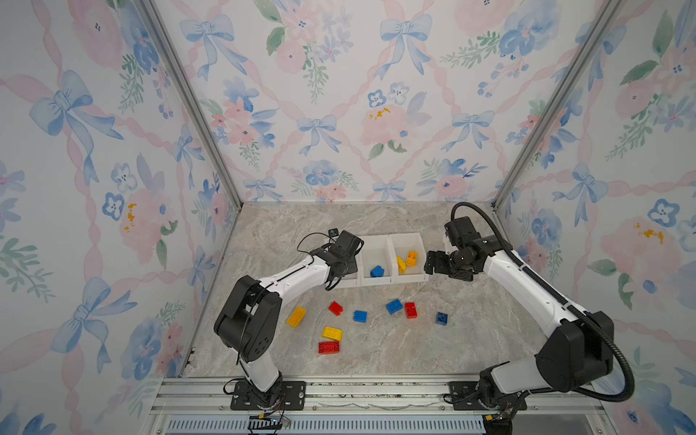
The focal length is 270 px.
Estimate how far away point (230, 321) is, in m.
0.48
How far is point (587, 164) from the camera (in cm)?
79.3
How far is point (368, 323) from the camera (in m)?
0.89
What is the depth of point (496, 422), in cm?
73.3
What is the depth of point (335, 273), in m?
0.66
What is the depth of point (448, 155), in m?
1.08
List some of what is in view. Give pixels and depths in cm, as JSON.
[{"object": "dark blue lego brick", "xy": [442, 318], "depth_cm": 88.7}, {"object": "yellow curved lego piece", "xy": [401, 263], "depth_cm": 100.2}, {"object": "red lego brick", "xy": [411, 313], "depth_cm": 89.1}, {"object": "red lego brick", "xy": [326, 347], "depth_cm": 82.5}, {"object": "small red lego brick", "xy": [336, 308], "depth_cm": 91.6}, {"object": "long yellow lego brick", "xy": [299, 312], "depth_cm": 89.0}]
